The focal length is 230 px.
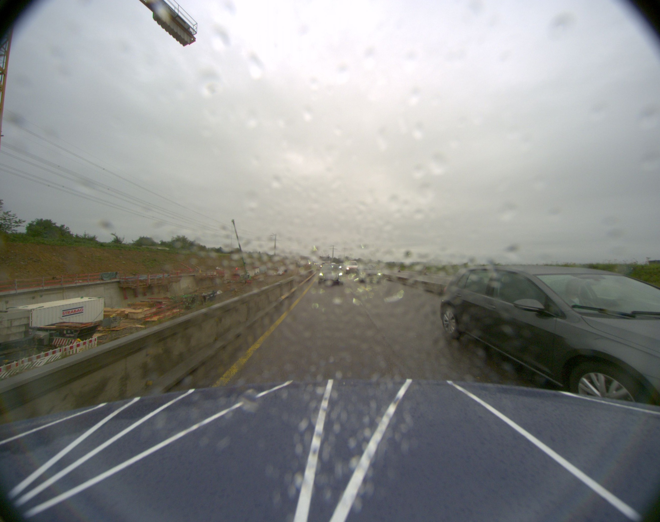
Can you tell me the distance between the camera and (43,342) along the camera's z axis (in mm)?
17430

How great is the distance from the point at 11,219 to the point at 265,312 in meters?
64.5

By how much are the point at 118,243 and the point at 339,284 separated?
61808mm

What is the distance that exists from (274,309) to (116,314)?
26.3 metres

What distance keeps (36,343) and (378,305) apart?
2578 centimetres

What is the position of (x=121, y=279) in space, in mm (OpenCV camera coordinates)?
(-32651, 2537, 36098)

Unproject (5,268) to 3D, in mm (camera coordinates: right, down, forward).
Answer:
(-39098, 549, 27846)

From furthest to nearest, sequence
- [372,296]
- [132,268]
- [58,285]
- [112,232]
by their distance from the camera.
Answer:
[112,232] → [132,268] → [58,285] → [372,296]

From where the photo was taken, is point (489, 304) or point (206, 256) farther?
point (206, 256)

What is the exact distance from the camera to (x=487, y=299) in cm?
390

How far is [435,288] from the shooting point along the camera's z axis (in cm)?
1171

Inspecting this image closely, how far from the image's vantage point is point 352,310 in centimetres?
821

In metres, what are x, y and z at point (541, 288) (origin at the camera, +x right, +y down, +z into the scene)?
(3.00, 0.35, 3.32)

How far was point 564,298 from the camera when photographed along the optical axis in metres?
3.82

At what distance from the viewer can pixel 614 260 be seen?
67.6 feet

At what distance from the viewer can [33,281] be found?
27999 millimetres

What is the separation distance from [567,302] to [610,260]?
1076 inches

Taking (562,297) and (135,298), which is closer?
(562,297)

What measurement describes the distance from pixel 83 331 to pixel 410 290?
26242mm

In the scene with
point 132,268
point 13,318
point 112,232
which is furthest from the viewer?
point 112,232

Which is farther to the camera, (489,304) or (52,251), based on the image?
(52,251)

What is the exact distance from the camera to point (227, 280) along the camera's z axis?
2895 inches

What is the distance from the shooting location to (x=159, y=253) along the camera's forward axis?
189ft
